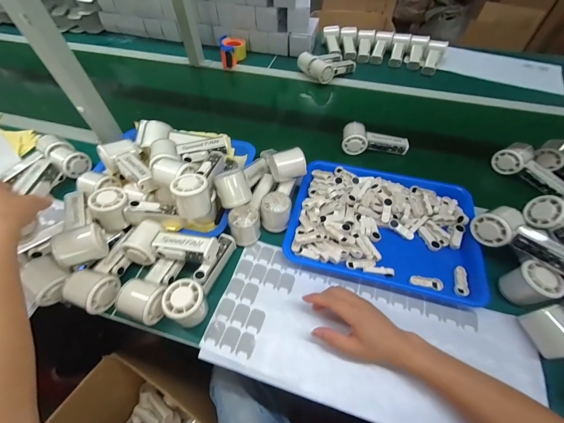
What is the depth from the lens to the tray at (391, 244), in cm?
49.5
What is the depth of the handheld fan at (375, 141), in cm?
62.1
